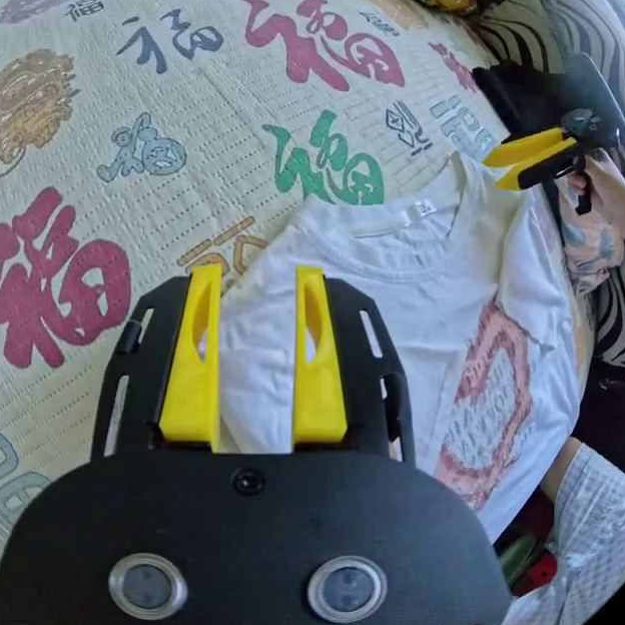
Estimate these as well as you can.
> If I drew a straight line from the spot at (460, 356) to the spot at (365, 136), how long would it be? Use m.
0.237
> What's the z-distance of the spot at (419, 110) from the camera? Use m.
0.278
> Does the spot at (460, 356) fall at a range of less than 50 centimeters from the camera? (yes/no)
yes
